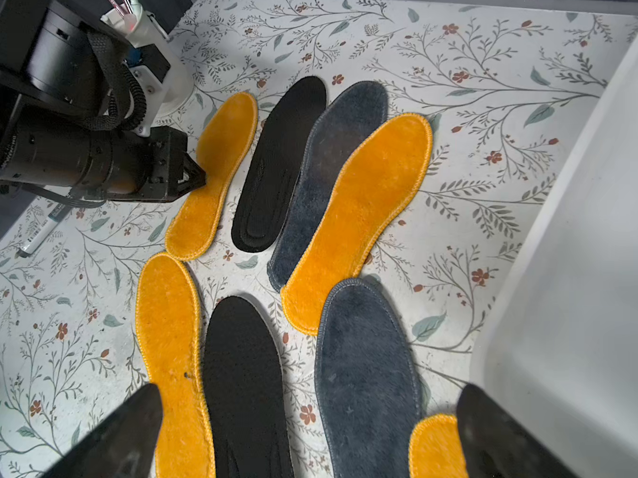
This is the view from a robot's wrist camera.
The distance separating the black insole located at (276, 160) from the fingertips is 32 cm.
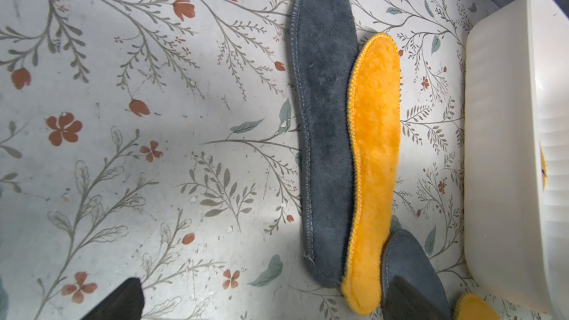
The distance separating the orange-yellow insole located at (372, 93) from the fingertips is 20 cm.
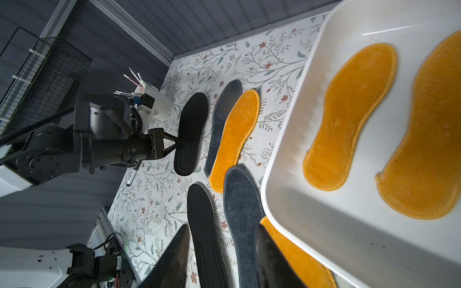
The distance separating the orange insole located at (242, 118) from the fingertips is 31 cm.
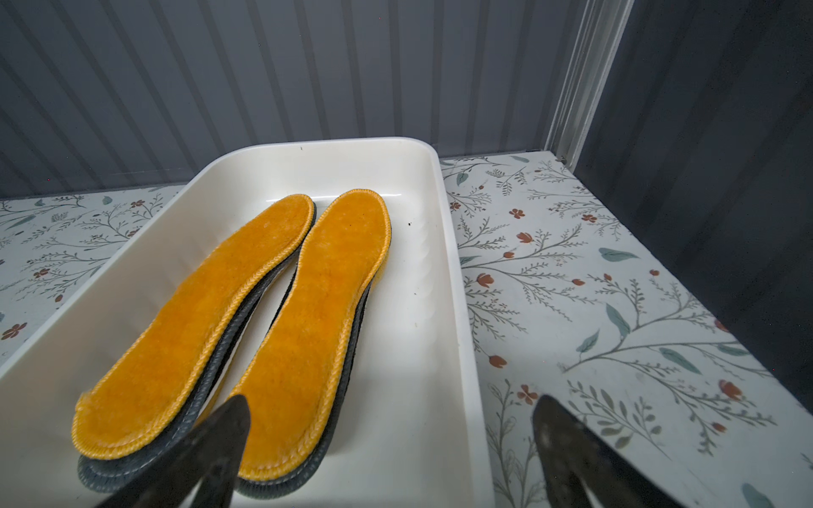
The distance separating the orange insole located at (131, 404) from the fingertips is 17 cm.
